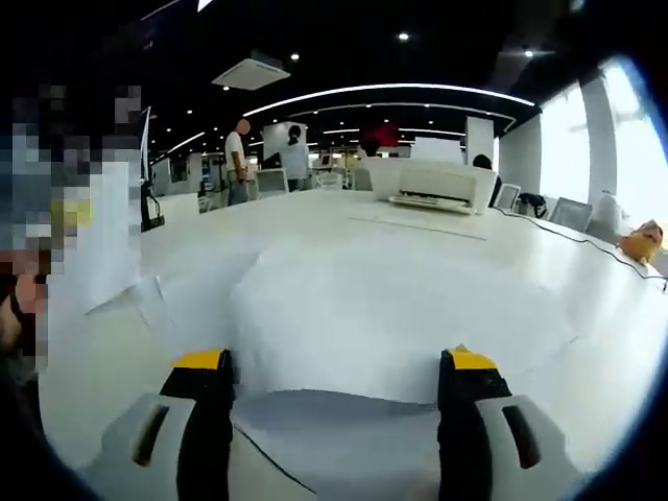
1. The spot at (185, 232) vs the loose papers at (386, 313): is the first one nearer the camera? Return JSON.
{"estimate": false}
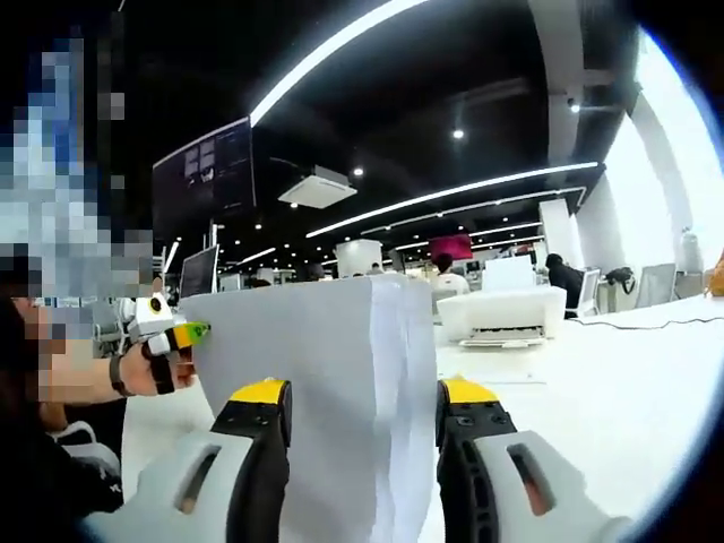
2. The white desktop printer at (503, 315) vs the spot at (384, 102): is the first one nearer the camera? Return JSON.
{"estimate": true}
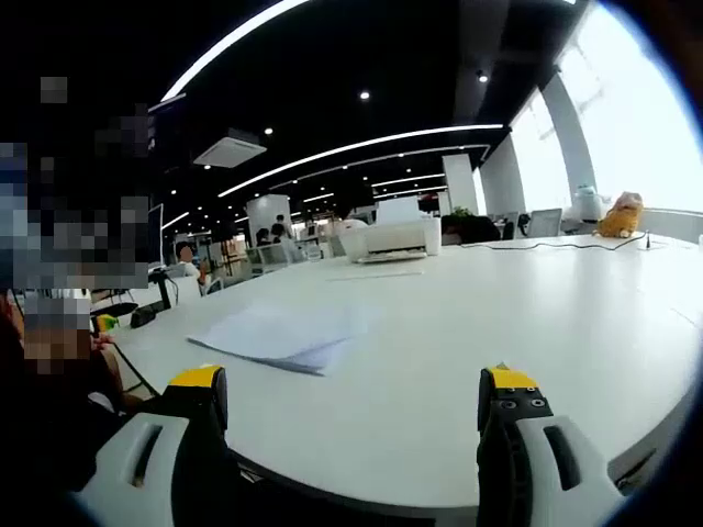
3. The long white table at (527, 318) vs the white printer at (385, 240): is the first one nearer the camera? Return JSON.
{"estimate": true}
